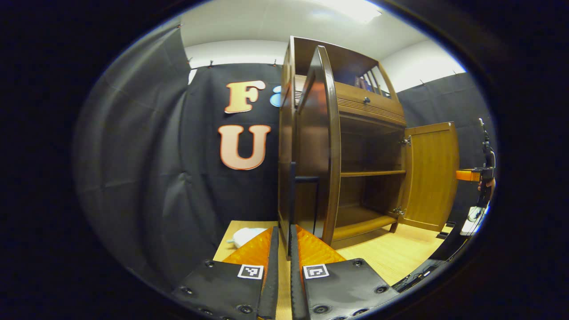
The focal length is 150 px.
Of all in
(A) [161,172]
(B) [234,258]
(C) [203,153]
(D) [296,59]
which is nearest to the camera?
(B) [234,258]

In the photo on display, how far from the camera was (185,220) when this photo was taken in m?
0.66

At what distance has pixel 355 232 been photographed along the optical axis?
18.83 inches

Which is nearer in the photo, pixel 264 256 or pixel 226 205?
pixel 264 256

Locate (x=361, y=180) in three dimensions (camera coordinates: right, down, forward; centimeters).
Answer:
(50.5, 12.8, 81.4)

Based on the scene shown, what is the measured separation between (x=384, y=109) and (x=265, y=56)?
3.582 feet

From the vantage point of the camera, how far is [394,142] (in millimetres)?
559

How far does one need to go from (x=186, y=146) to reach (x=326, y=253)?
969mm

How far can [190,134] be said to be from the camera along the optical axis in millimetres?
784

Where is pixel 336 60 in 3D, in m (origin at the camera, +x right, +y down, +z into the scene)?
(0.332, -0.725, 0.615)

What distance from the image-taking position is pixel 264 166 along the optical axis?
874 millimetres

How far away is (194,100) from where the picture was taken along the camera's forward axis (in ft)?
2.55

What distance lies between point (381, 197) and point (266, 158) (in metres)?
0.74

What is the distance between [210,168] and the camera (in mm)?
854

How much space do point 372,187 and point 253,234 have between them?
28.39 inches

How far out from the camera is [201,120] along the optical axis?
0.82 metres

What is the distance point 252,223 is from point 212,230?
0.37 metres

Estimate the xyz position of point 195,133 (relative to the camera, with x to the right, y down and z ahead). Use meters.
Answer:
(-0.590, -0.227, 0.811)

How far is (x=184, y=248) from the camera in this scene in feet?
1.86

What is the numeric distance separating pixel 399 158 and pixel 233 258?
77.1cm

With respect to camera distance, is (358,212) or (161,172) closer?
(161,172)

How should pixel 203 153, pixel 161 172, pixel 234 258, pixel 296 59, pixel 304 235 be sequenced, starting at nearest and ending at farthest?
1. pixel 234 258
2. pixel 304 235
3. pixel 161 172
4. pixel 296 59
5. pixel 203 153

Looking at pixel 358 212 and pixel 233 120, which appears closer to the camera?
pixel 358 212
